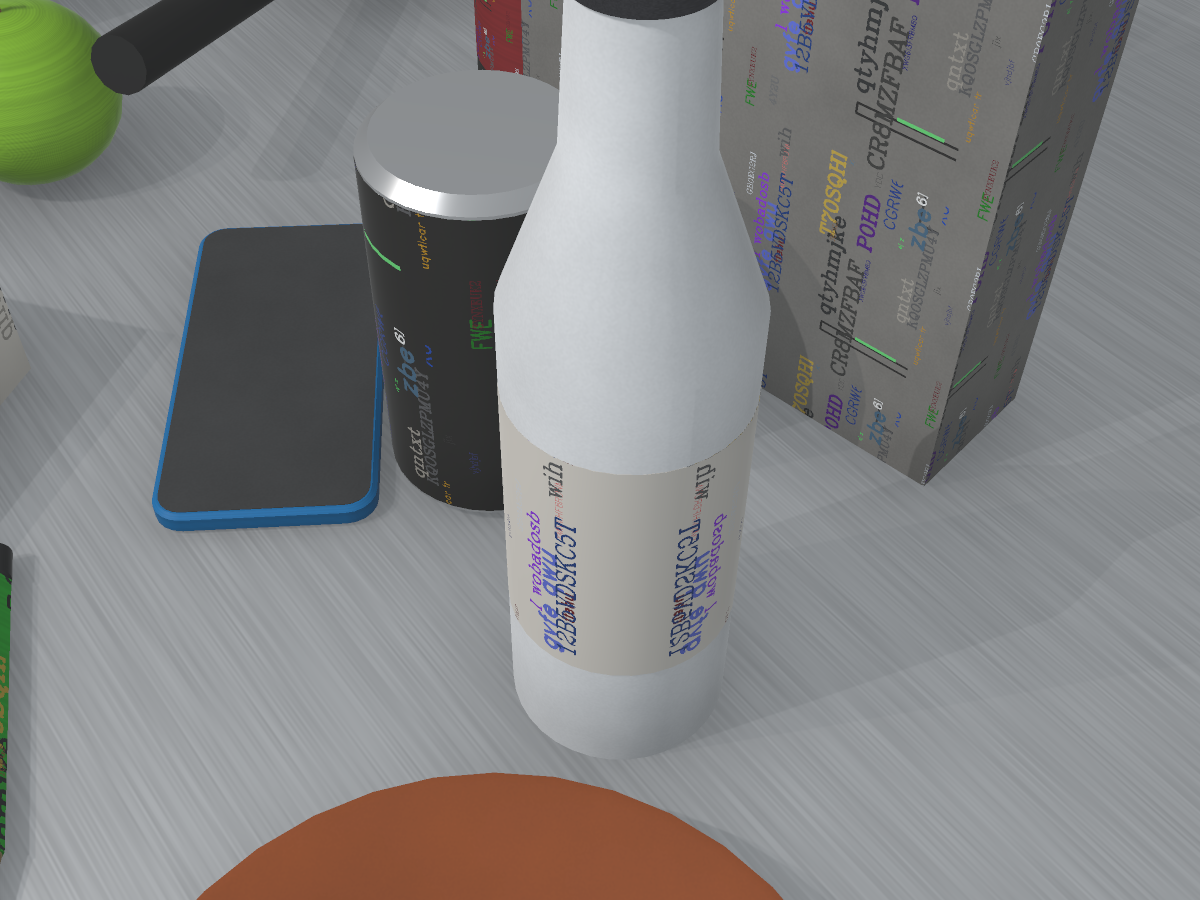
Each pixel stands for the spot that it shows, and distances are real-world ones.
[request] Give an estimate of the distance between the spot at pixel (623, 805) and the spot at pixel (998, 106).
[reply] 0.199 m
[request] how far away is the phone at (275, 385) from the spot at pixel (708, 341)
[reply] 0.228 m
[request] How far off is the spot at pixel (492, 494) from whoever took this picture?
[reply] 0.440 m
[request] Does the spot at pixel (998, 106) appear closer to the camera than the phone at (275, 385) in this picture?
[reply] Yes
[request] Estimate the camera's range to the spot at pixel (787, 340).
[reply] 0.467 m
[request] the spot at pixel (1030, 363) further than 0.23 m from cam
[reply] Yes
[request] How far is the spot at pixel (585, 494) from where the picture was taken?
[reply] 0.314 m
